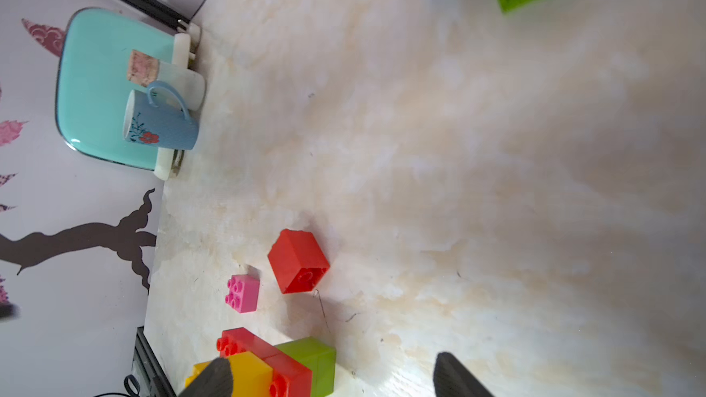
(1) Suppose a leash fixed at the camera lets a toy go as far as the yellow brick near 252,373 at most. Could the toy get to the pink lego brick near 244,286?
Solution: no
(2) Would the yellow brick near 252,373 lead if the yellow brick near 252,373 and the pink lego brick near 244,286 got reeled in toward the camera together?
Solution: yes
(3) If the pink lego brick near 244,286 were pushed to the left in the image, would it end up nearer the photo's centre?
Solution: no
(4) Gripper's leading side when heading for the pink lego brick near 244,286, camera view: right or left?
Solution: left
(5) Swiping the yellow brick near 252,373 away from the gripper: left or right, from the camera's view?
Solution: left
